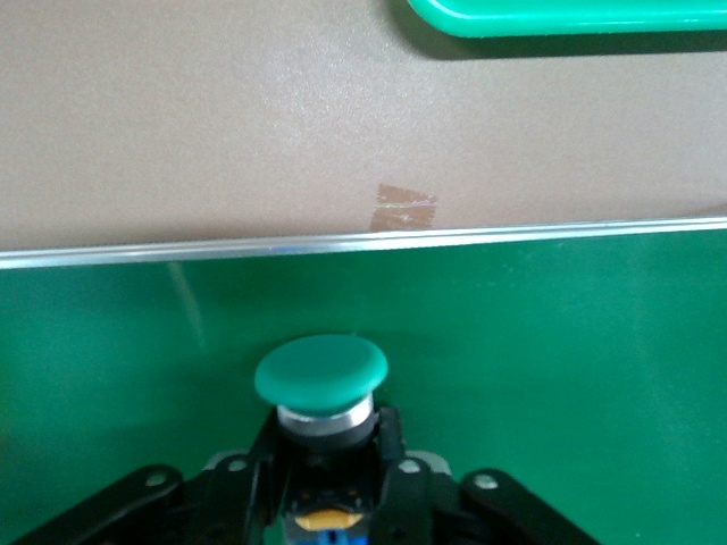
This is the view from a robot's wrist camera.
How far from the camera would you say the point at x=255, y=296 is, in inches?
5.5
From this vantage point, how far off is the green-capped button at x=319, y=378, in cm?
12.8
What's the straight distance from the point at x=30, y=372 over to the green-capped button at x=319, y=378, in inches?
3.6
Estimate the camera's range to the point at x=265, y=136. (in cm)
19.5
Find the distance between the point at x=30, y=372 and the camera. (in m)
0.136
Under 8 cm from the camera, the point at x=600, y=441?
no
